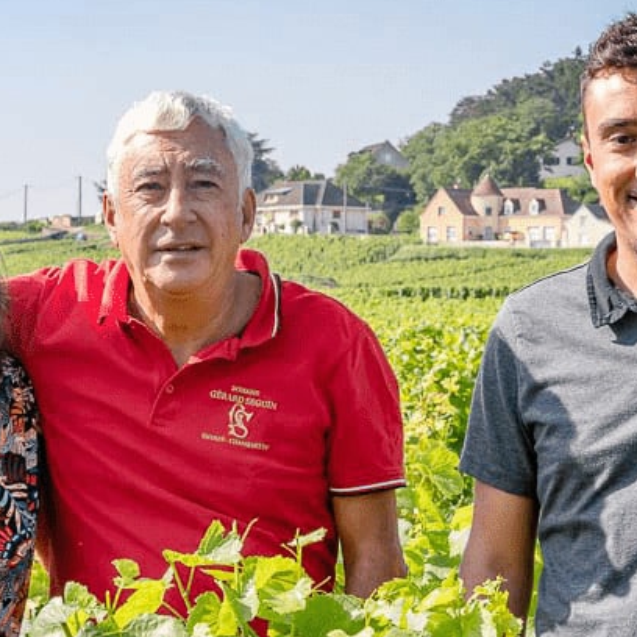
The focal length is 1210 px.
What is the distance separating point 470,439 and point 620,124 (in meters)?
0.69

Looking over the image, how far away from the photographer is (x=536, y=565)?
10.6 ft

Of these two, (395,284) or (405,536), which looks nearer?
(405,536)

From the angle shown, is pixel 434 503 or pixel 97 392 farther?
pixel 434 503

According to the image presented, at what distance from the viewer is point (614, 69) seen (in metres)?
2.33

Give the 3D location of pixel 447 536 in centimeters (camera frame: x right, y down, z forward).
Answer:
(29, 49, 274)

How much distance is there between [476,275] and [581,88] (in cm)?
5779

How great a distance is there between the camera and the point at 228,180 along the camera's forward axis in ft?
8.77

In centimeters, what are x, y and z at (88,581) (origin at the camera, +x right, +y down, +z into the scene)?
(-49, 56, 253)

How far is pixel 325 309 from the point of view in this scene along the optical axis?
8.89 feet

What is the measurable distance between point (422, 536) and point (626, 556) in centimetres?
65

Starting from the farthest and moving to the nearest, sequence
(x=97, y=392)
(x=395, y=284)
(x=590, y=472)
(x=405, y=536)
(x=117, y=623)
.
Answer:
(x=395, y=284), (x=405, y=536), (x=97, y=392), (x=590, y=472), (x=117, y=623)

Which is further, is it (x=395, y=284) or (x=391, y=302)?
(x=395, y=284)

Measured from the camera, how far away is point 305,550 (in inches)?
104

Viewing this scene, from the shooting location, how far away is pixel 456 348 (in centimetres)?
1099

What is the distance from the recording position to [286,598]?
5.04 ft

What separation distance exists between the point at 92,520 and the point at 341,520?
540 millimetres

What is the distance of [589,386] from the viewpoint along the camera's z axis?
7.48ft

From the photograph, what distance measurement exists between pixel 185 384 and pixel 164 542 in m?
0.34

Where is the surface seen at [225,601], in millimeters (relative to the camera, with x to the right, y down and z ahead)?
(-126, 384, 1631)

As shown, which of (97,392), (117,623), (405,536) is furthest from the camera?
(405,536)

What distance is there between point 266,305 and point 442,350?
8449mm

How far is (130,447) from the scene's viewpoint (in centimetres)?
257
